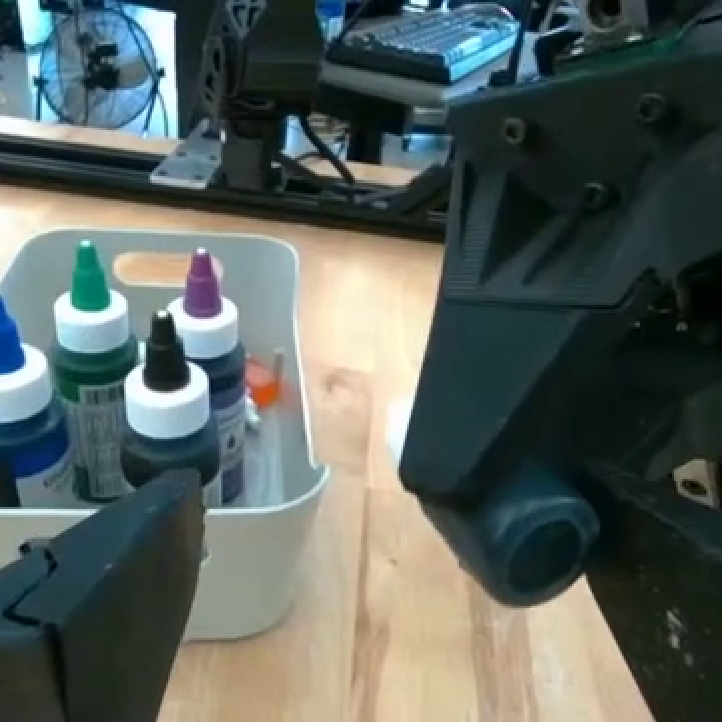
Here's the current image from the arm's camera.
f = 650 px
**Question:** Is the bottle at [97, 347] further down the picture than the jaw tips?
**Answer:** no

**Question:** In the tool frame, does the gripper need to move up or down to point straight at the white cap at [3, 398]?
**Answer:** down

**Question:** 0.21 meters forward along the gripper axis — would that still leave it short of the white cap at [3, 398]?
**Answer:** no

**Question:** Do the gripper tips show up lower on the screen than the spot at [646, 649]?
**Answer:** no

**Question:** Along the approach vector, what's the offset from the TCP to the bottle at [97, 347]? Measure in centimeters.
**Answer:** around 14.0 centimeters

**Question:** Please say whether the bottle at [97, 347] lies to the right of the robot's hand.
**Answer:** no

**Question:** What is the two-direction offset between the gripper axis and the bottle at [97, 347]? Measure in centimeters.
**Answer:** left: 9.7 centimeters / down: 2.2 centimeters

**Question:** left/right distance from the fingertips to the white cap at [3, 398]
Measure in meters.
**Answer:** left: 0.113 meters

